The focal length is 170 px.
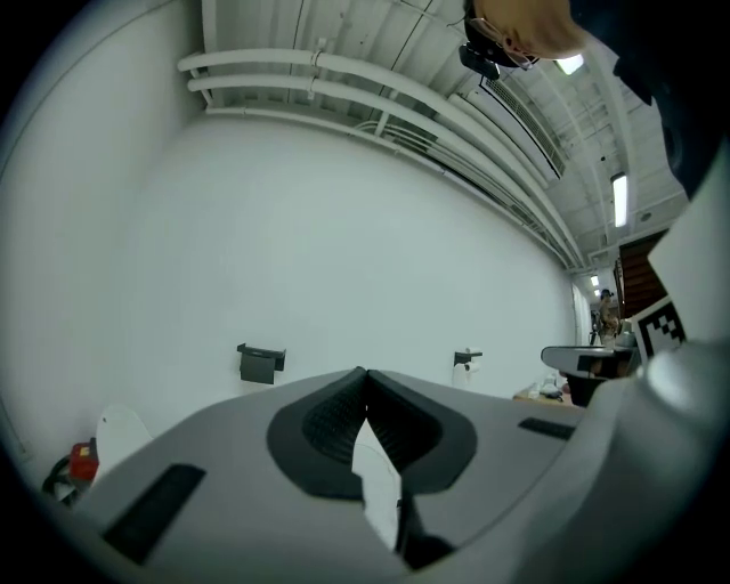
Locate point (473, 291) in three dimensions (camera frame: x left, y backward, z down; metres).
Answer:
(-0.796, -1.108, 0.016)

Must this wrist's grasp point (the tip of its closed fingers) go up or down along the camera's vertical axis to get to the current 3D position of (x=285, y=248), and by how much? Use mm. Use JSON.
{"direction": "up", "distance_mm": 246}

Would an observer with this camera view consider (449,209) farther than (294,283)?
Yes

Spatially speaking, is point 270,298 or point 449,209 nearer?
point 270,298

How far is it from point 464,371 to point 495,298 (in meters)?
0.719

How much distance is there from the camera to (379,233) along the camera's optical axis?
0.927 meters

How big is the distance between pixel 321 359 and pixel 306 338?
0.116 metres

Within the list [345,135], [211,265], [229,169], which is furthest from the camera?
[345,135]

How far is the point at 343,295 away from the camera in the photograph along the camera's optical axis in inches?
31.41

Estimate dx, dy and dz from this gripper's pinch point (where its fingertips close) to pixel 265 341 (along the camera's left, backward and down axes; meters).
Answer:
(0.423, -0.540, 0.169)

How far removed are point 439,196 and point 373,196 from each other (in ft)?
1.964

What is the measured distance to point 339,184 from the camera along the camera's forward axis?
90.5 centimetres

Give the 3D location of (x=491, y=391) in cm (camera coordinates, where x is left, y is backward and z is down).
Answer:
(-98.2, -102.0, 79.2)

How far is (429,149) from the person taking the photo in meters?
1.101

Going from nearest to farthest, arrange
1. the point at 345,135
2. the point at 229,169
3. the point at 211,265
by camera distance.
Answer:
the point at 211,265, the point at 229,169, the point at 345,135

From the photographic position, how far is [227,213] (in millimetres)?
676

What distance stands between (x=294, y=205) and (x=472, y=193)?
1635 millimetres

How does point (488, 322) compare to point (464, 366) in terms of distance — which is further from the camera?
point (488, 322)

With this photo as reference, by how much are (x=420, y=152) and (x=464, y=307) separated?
4.266 feet

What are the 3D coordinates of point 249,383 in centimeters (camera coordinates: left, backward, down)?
(48.2, -59.1, 40.1)

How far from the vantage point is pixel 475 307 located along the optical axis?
1085mm

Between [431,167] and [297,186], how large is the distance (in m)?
1.040

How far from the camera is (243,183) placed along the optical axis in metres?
0.724

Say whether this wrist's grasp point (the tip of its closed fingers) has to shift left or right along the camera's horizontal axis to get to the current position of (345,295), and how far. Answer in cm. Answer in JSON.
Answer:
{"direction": "left", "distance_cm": 9.4}

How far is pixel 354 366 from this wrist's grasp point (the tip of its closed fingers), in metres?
0.712

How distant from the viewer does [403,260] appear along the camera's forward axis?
37.20 inches

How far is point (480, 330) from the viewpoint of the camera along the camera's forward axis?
3.508ft
